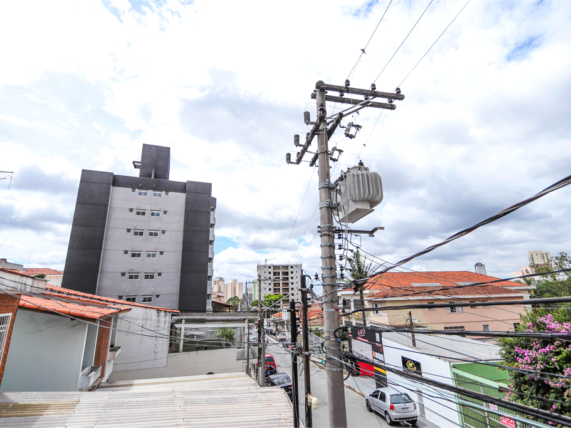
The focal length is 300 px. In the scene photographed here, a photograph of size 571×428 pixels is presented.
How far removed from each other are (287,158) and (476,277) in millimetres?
32075

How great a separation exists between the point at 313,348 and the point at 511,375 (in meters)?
8.81

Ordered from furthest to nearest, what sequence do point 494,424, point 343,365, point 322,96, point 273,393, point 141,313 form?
point 141,313
point 494,424
point 273,393
point 322,96
point 343,365

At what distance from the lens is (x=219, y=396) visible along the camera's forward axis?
10305 mm

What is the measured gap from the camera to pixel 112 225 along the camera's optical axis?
118 ft

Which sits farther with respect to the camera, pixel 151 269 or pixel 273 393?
pixel 151 269

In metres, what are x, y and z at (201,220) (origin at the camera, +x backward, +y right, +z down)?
(-39.17, -10.95, 0.89)

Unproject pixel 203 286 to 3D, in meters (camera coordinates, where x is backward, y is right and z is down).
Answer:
(-37.16, -10.16, 9.00)

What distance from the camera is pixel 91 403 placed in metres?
8.97

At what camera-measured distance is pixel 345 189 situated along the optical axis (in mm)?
7107

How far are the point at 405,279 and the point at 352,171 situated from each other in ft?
88.1

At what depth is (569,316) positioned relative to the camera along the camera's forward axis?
388 inches

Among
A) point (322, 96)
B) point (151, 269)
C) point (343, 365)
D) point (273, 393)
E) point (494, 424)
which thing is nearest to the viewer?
point (343, 365)

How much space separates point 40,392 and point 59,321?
2790 mm

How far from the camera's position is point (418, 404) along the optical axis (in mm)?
18221

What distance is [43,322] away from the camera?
443 inches

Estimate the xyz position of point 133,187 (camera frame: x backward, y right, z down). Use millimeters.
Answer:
(-37812, -19138, -3395)

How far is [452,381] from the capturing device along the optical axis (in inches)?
646

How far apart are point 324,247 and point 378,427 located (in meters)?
14.9

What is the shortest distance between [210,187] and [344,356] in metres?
36.9

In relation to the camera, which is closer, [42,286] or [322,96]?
[322,96]

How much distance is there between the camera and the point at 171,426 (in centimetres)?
813

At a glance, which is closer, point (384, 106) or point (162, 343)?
point (384, 106)
